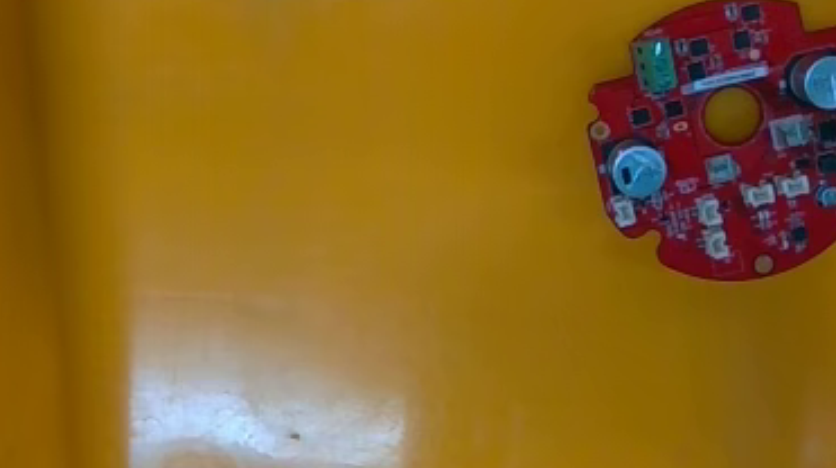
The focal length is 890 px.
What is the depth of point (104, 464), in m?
0.331
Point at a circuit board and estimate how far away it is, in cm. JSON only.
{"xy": [737, 136], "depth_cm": 28.4}
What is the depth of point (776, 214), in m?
0.283
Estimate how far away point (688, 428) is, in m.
0.323
